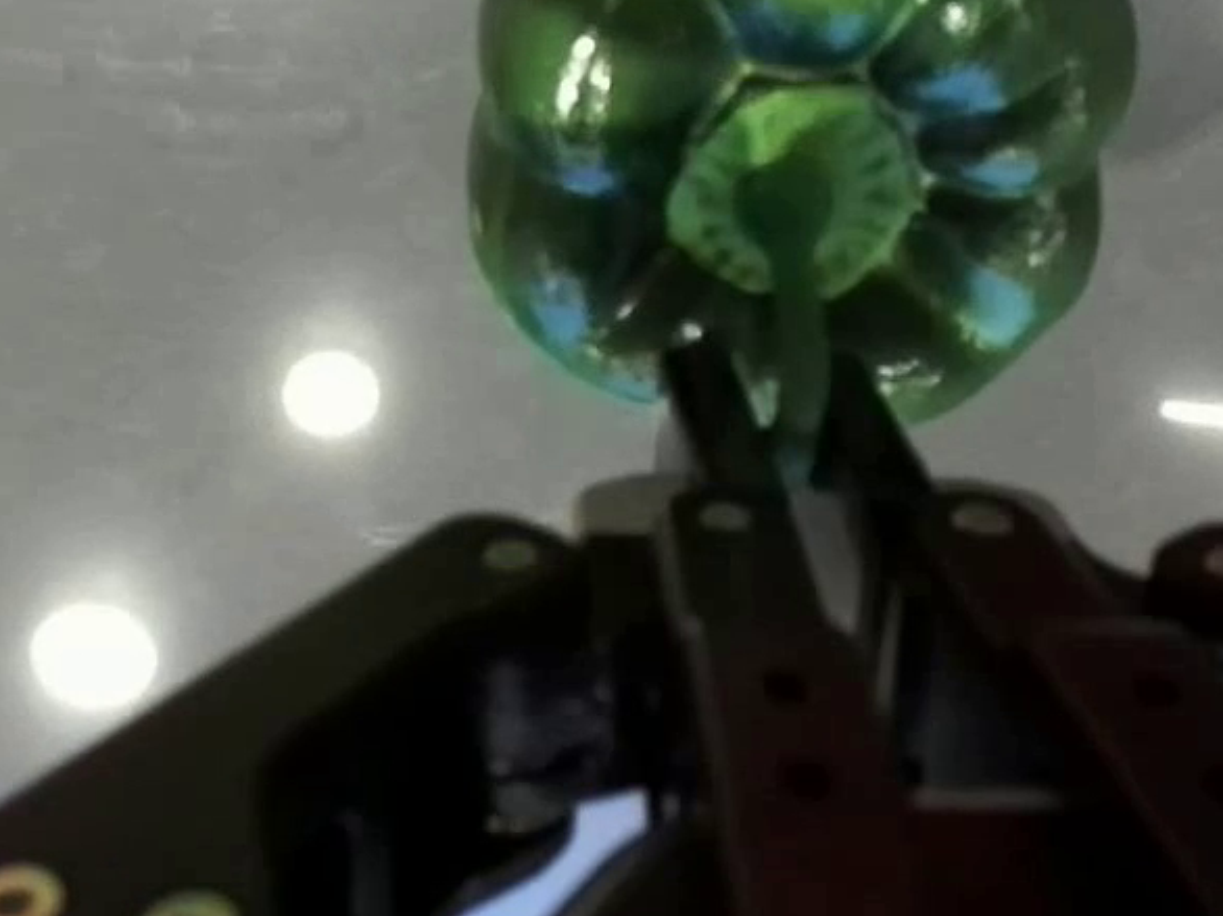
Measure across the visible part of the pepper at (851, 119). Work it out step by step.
True size: about 7.8 cm
Endpoints: (479, 37), (1096, 174)
Size in pixels = sqrt((1096 - 479)^2 + (174 - 37)^2) = 632 px
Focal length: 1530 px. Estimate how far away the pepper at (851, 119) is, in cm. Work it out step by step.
Distance from the camera = focal length * true size / size in pixels = 1530 * 7.8 / 632 = 18.9 cm
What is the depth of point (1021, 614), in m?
0.112
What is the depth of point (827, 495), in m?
0.151
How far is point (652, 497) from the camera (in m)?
0.141
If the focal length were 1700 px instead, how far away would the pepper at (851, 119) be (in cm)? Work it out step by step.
Distance from the camera = focal length * true size / size in pixels = 1700 * 7.8 / 632 = 21.0 cm
